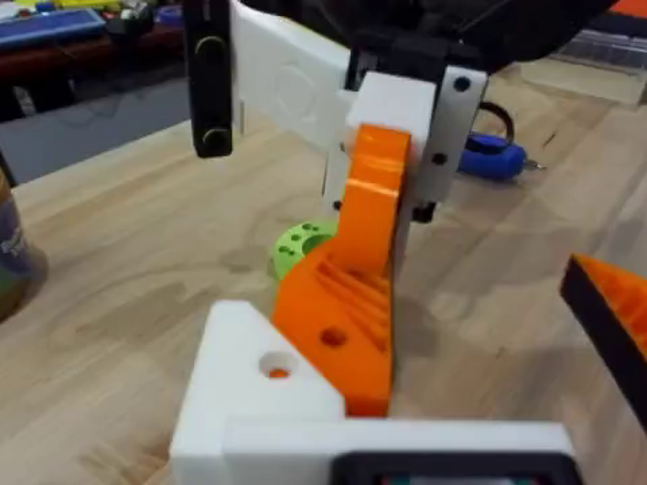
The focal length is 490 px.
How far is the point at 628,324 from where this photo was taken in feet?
0.445

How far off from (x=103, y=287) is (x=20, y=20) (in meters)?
1.336

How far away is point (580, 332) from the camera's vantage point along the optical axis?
37.7 cm

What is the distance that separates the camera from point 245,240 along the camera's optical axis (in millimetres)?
479

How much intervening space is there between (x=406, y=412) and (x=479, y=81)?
0.710ft

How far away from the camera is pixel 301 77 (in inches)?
10.67

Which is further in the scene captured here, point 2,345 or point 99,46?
point 99,46

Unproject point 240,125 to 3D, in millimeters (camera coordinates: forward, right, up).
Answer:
(339, -56, 80)

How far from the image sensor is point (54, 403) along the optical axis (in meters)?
0.339

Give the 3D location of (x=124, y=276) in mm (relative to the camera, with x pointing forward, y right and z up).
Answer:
(440, -175, -30)

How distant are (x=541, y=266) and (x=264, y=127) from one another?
0.412 meters

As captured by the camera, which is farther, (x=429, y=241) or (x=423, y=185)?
(x=429, y=241)

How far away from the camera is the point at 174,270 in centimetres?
44.7

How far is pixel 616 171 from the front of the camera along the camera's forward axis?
0.570 meters

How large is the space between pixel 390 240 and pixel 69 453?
26.7cm

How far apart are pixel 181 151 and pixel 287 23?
0.386m

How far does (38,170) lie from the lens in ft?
4.726

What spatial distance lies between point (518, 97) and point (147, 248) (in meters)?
0.594

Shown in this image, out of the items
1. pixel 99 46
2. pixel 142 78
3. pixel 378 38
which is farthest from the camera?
pixel 142 78

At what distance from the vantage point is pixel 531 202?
0.522 metres

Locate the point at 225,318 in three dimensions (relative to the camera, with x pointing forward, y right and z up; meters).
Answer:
(0.121, -0.024, -0.019)

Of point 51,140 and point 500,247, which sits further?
point 51,140

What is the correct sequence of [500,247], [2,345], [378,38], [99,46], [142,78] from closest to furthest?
1. [378,38]
2. [2,345]
3. [500,247]
4. [99,46]
5. [142,78]
